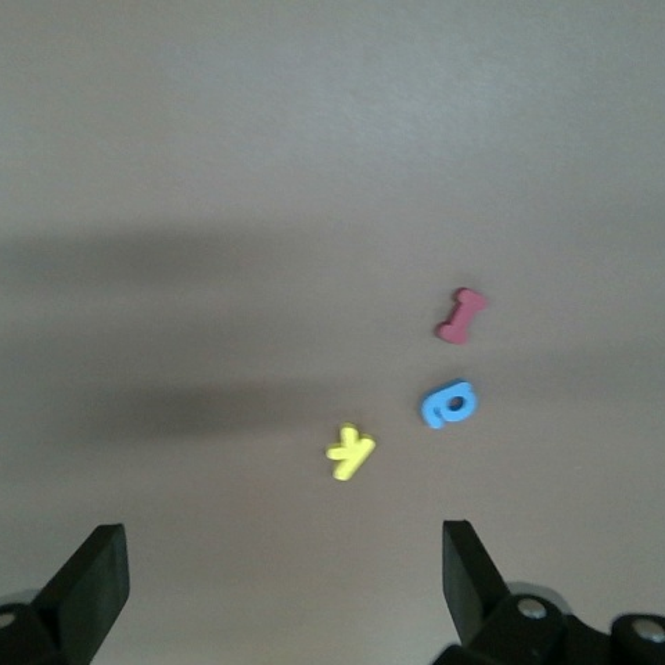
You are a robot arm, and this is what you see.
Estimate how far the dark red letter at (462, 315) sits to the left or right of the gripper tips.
Relative to the jaws, the side-to-side position of the dark red letter at (462, 315) is 9.4cm right.
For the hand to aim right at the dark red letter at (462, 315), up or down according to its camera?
Going by the hand-eye camera, the hand must shift toward the dark red letter at (462, 315) up.
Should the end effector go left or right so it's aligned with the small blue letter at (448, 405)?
The small blue letter at (448, 405) lies to the gripper's right.
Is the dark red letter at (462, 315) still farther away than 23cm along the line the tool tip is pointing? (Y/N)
N
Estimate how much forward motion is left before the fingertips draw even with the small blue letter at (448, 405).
Looking down the gripper's axis, the fingertips are behind the small blue letter at (448, 405) by 16.7cm.
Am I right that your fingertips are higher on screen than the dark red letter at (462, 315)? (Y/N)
N.
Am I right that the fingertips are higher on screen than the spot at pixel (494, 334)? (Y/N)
N.
